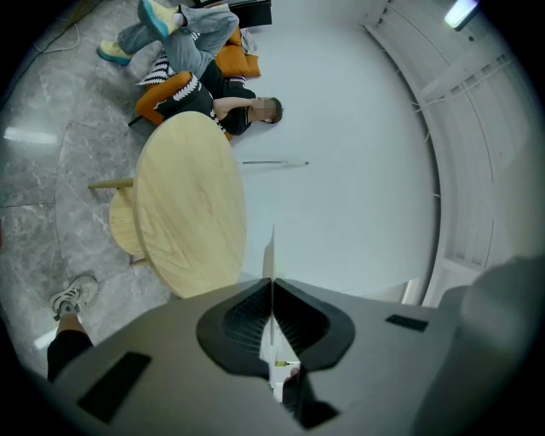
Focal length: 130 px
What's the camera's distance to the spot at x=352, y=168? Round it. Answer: About 91 centimetres
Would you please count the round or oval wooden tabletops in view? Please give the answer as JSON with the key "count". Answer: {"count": 1}
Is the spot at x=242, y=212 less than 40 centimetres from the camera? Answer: No
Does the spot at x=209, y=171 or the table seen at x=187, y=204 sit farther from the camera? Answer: The spot at x=209, y=171
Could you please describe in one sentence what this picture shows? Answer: A fisheye view, turned on its side, shows a room with a grey marbled floor, a pale wooden table, a person reclining on an orange seat, plain white walls and a gripper in the foreground.
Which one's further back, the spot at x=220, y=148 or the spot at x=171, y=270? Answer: The spot at x=220, y=148
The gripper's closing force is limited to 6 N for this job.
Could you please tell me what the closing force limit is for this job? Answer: It is 6 N.
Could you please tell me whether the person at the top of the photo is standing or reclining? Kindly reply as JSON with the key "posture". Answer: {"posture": "reclining"}
